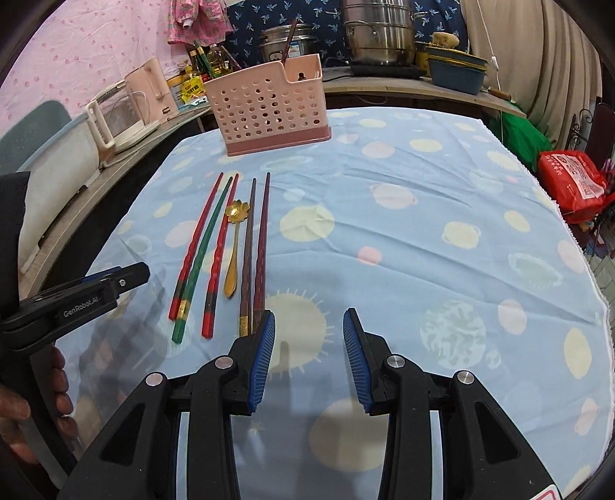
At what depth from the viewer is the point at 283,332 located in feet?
0.521

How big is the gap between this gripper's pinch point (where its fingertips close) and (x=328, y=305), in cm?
3.9

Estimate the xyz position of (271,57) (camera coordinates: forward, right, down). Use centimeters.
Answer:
(70.0, -15.4, -81.3)

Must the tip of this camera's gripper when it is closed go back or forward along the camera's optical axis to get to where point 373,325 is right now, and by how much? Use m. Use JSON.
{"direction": "forward", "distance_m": 0.022}

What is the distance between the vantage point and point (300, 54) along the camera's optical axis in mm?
693

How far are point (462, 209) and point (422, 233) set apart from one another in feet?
0.211

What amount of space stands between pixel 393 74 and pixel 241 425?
97.9 cm

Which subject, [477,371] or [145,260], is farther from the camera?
[145,260]

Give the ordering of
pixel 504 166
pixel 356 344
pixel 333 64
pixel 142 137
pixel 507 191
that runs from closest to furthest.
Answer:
1. pixel 356 344
2. pixel 507 191
3. pixel 504 166
4. pixel 142 137
5. pixel 333 64

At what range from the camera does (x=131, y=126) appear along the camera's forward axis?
1.560ft

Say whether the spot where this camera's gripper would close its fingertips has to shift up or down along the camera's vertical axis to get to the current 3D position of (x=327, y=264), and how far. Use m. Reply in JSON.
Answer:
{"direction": "up", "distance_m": 0.032}

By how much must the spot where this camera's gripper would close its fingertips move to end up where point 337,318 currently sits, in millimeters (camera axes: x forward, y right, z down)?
(30, 18, 4)

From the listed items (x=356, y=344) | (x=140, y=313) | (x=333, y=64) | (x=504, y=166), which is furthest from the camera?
(x=333, y=64)

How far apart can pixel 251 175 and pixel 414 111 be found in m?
0.394

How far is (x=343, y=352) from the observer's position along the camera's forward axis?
0.468 feet

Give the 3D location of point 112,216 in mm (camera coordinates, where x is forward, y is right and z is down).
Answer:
(560, -629, -134)

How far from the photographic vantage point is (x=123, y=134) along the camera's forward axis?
1.522 feet

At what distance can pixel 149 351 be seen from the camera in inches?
6.34

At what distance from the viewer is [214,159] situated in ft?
1.276

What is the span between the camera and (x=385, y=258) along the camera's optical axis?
7.25 inches

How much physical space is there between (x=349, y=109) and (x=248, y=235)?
0.410 meters

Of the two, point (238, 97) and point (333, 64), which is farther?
point (333, 64)

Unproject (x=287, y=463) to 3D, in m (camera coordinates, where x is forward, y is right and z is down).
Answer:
(0.101, -0.013, 0.120)

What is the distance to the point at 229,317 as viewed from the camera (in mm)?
174

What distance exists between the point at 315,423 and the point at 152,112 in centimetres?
88.3

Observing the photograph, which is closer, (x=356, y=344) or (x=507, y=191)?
(x=356, y=344)

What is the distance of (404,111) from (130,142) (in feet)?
2.323
